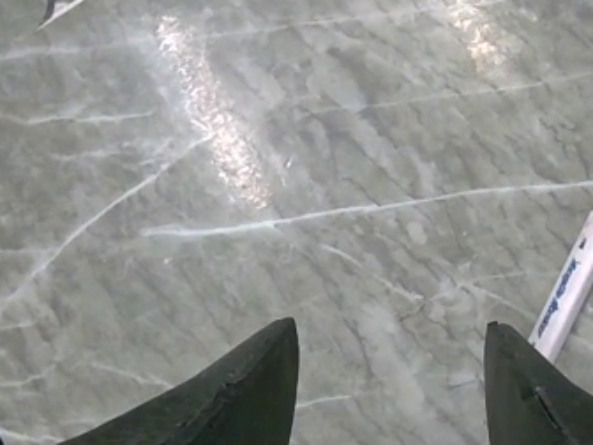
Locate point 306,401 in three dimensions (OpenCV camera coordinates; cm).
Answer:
(0.4, 7.4, 28.8)

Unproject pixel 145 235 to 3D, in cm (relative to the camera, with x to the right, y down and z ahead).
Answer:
(-6.2, 0.6, 30.4)

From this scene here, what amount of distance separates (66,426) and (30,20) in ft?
0.568

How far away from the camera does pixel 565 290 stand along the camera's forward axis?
25.0 centimetres

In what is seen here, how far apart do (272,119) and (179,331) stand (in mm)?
97

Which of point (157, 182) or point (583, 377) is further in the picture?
point (157, 182)

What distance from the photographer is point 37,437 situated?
320 mm

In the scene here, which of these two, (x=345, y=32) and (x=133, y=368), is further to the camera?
(x=133, y=368)

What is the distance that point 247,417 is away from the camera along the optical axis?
11.1 cm

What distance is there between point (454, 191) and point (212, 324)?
11.4 centimetres

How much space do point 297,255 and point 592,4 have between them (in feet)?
0.499

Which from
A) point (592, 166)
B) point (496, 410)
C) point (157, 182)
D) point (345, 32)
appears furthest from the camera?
point (157, 182)

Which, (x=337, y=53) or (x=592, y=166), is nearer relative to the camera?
(x=592, y=166)

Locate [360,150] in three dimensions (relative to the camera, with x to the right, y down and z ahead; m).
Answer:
(0.026, -0.028, 0.280)

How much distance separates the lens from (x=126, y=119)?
1.001 feet

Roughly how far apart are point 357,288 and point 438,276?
0.033 meters

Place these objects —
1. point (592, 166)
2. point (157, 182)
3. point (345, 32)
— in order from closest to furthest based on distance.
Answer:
point (592, 166), point (345, 32), point (157, 182)

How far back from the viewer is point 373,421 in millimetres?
281

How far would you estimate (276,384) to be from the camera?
13.3 centimetres

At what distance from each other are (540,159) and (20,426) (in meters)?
0.250

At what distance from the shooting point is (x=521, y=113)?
263mm

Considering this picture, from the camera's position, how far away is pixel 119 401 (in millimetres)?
309

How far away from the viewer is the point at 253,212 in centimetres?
29.2
